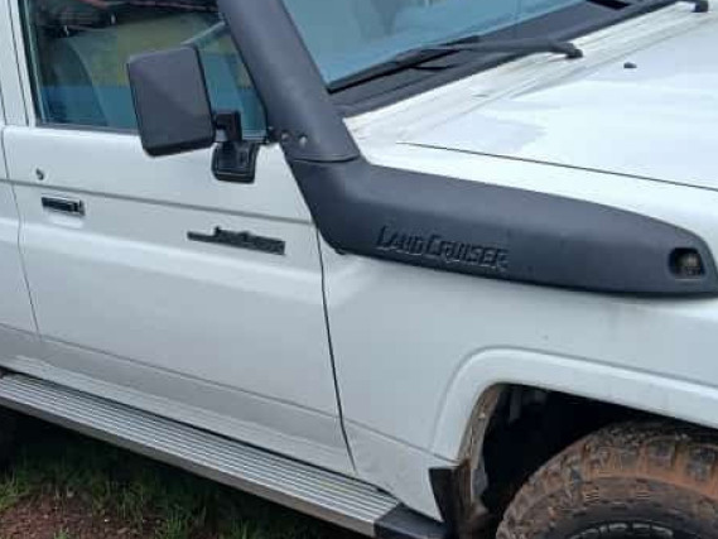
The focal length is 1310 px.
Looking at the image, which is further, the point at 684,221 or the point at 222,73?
the point at 222,73

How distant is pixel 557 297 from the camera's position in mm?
2409

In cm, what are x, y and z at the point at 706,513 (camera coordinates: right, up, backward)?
(61, -43, -234)

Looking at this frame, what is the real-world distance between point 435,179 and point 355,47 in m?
0.56

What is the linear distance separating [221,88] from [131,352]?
811 mm

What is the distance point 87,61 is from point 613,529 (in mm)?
1773

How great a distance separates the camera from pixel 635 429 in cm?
252

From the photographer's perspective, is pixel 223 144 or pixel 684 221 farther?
pixel 223 144

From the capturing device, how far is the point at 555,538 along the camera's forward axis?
8.39ft

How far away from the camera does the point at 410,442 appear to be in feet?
9.13

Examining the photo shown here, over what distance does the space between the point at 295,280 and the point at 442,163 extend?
466 millimetres

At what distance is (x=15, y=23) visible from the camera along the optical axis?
11.3 ft

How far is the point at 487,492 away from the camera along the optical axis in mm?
2921

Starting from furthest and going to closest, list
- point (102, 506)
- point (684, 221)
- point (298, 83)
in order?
point (102, 506) → point (298, 83) → point (684, 221)

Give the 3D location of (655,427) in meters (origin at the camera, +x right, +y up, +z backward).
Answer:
(0.56, -0.30, -2.50)

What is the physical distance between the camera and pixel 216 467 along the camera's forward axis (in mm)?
3261

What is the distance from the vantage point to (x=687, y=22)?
11.1 feet

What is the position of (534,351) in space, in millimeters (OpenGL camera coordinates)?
(326, -153, -2464)

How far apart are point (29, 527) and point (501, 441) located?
1.96 meters

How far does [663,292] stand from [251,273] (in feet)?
3.38

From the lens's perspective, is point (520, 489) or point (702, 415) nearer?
point (702, 415)

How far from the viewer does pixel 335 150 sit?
8.74 feet

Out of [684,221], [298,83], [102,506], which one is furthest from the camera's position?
[102,506]
